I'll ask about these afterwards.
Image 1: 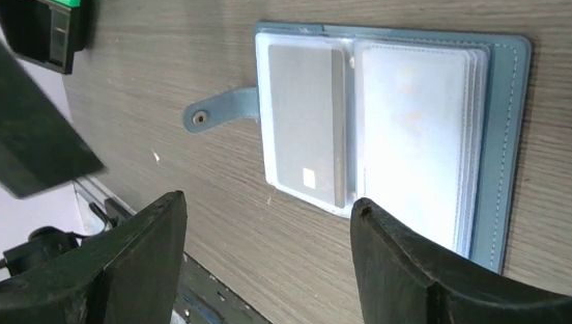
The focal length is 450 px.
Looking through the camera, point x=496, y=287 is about 74 mm away.
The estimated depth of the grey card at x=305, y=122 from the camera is 244 mm.
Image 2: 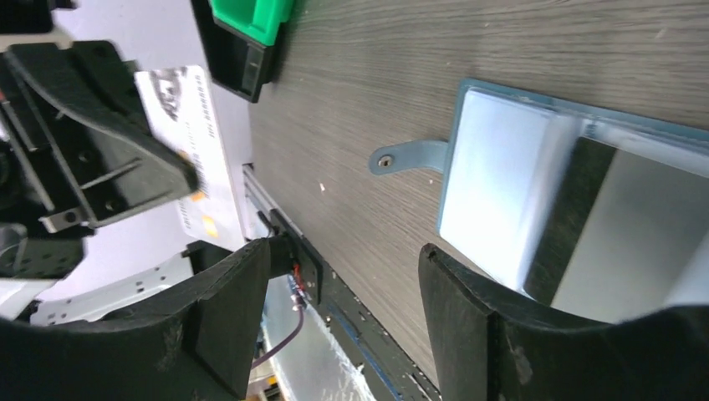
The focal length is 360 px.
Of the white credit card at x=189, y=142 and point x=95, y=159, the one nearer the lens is the white credit card at x=189, y=142.
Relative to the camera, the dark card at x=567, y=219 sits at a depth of 160 mm.
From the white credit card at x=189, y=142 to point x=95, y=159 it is 79 mm.
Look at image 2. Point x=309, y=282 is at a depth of 526 mm.
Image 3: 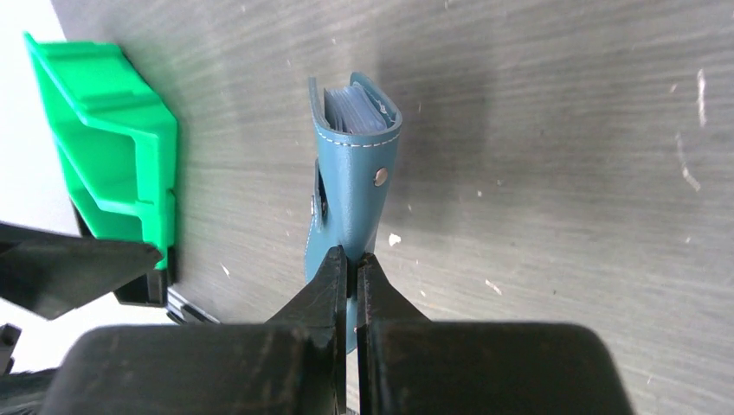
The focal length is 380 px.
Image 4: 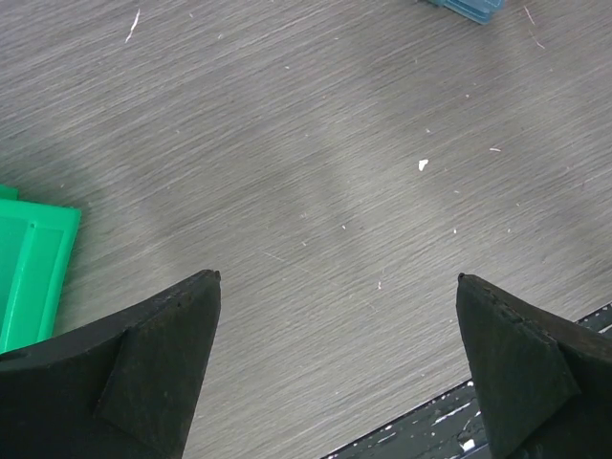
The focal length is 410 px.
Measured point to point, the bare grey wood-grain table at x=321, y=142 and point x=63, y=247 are 195 mm apart.
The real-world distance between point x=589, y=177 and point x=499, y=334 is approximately 319 mm.
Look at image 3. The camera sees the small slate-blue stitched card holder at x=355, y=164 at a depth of 114 mm.
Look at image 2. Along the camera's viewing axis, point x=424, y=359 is 309 mm out.
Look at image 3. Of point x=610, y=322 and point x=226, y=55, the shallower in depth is point x=610, y=322.
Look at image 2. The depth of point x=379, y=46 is 274 mm.
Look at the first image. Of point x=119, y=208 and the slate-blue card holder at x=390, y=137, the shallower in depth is the slate-blue card holder at x=390, y=137.
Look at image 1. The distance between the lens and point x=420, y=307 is 81 mm.
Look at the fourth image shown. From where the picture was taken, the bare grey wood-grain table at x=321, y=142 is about 326 mm away.
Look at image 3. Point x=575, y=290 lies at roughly 163 mm from the camera.
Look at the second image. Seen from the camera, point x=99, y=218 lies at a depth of 196 mm.
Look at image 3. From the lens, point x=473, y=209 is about 184 mm away.
